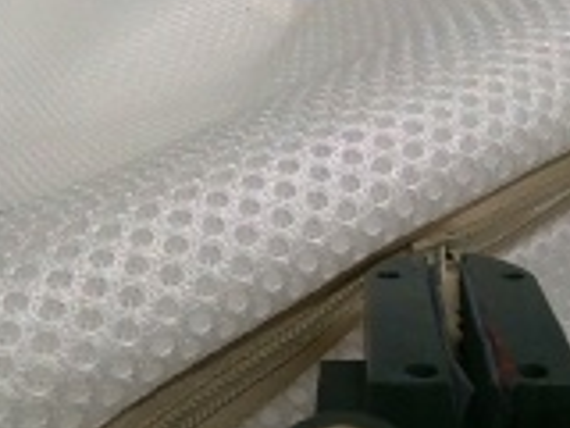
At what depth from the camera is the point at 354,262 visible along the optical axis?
109 mm

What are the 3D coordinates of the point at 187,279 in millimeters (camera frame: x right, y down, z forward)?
(-12, 8, 96)

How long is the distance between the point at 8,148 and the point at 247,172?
126 mm

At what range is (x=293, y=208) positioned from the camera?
10.3 cm

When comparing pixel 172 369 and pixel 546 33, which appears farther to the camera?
pixel 546 33

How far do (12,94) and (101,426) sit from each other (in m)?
0.158

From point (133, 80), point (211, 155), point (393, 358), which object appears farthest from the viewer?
point (133, 80)

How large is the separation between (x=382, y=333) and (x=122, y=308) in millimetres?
32

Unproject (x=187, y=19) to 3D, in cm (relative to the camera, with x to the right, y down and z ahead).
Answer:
(-3.3, -6.7, 28.3)

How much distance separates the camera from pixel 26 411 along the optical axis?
90mm

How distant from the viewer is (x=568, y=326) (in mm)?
136

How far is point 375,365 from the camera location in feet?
0.253

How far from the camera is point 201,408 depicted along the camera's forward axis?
0.337ft

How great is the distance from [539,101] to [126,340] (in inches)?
3.28

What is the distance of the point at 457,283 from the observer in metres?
0.106

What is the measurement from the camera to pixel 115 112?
0.233 m

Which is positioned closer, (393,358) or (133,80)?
(393,358)

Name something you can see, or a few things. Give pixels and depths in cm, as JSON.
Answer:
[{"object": "zipper", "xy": [201, 411], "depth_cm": 10.3}]
